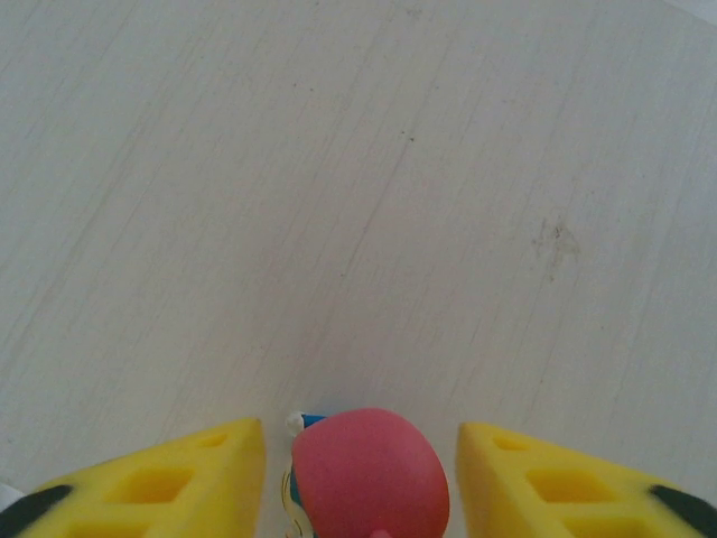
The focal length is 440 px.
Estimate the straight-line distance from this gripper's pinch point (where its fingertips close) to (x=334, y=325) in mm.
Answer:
30

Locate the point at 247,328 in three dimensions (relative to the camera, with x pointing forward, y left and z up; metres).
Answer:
(0.109, 0.028, -0.014)

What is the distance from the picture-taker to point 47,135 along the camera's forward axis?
0.112 metres

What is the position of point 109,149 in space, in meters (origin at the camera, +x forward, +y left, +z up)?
(0.113, 0.064, 0.032)

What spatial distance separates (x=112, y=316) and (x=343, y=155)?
0.233ft

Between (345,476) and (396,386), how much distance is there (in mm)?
42

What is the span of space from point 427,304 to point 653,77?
10.0cm

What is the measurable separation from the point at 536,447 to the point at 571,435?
0.147 feet

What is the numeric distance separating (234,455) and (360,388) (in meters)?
0.041

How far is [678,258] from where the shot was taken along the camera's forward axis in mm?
124

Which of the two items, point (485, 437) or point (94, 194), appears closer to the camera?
point (485, 437)

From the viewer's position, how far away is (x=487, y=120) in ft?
0.409

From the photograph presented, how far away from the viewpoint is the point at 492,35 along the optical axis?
5.10 inches

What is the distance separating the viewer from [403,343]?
0.112 m

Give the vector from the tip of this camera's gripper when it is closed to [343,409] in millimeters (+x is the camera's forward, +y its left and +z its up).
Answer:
(15, 4, 2)

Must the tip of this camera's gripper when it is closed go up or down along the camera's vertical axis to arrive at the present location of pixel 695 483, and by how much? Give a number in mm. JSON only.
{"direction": "down", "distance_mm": 19}

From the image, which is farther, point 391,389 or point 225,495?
point 391,389

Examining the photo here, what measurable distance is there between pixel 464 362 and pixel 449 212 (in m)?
0.040

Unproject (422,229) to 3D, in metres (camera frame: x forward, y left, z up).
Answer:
(0.118, -0.017, 0.012)

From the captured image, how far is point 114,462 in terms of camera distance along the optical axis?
7.1 centimetres

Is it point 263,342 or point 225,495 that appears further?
point 263,342

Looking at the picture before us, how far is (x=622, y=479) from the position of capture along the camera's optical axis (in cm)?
6.5

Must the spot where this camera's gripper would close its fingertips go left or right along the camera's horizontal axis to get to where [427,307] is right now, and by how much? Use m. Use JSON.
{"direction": "right", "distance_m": 0.017}

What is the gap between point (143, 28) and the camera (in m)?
0.119

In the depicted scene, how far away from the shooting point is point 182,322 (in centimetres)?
10.8
